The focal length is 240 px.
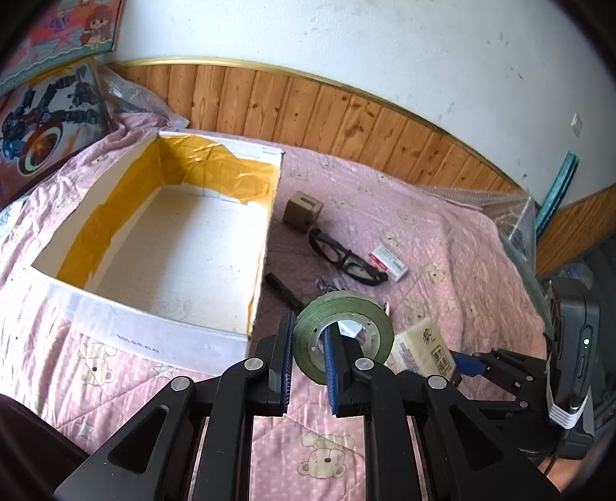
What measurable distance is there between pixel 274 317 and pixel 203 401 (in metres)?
0.224

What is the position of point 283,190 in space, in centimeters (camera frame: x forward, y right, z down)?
(45.8, -4.7, -11.5)

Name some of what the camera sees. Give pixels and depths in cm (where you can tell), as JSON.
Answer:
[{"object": "green tape roll", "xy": [359, 309], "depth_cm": 10.9}, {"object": "tissue pack", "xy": [424, 348]}, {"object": "open white cardboard box", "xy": [126, 317], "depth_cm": 13.9}]

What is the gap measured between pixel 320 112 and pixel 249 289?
1.737 ft

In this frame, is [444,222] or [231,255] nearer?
[231,255]

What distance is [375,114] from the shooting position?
584 mm

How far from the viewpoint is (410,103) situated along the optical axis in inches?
21.84

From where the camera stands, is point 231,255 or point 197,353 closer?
point 197,353

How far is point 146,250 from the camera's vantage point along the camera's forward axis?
0.296m

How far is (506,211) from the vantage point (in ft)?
2.340

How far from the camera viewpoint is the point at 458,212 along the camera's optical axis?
72.0 cm

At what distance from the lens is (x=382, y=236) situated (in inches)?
18.56

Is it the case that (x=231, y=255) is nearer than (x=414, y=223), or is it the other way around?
(x=231, y=255)

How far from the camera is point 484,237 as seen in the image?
0.677 metres

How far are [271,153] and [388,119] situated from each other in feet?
1.406

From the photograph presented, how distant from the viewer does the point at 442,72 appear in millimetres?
465

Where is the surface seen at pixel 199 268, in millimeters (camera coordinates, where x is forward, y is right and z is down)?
(307, -147, 23)

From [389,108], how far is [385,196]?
0.848 feet
